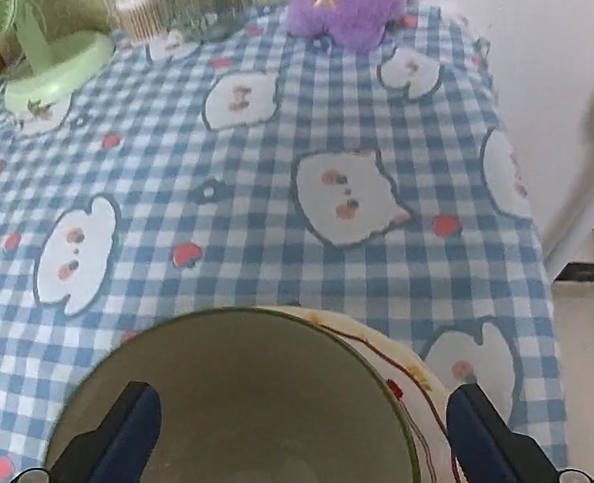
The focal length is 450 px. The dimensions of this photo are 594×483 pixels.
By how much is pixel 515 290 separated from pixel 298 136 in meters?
0.223

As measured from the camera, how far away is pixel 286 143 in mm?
385

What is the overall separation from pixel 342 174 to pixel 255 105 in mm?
128

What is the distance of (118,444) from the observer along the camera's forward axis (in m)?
0.085

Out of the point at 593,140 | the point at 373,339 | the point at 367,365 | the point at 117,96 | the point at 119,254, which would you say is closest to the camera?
the point at 367,365

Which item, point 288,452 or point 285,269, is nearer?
point 288,452

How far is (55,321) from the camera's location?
11.94 inches

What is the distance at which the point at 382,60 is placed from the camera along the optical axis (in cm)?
44.8

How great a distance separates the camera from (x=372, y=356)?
214 mm

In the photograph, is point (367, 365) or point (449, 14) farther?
point (449, 14)

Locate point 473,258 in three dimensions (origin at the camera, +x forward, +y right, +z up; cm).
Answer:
(29.9, 12.4, -1.1)

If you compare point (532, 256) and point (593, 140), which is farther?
point (593, 140)

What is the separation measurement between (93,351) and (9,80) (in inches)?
18.75

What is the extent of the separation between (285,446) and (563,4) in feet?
2.128

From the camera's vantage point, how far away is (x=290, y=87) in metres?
0.428

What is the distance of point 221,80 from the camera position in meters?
0.460

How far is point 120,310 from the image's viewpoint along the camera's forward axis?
0.304 m

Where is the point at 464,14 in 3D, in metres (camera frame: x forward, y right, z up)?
(0.530, 0.228, 0.317)

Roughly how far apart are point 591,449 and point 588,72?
829mm

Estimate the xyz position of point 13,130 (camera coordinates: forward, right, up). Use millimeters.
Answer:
(469, -355, 145)

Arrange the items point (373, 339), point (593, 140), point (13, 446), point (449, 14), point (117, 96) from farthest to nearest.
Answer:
point (593, 140), point (449, 14), point (117, 96), point (13, 446), point (373, 339)

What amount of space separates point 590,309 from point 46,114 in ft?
4.136

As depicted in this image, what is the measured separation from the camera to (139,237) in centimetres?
34.2
